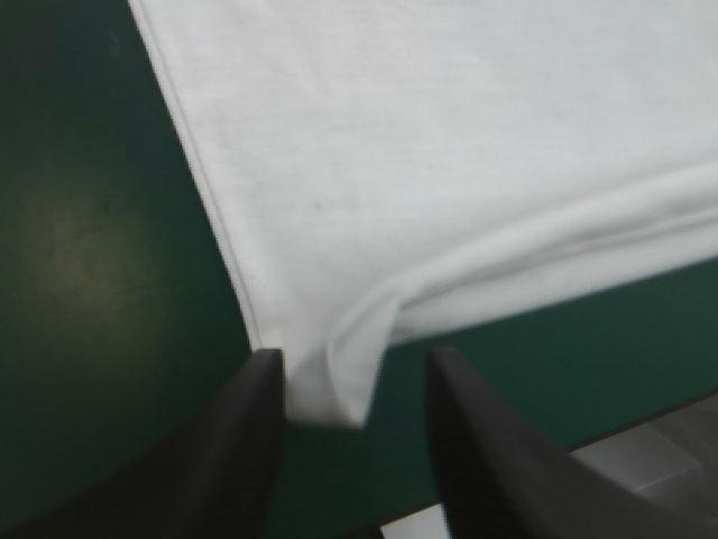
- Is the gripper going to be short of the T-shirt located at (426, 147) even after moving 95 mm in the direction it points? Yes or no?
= no
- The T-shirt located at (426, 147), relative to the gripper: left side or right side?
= right
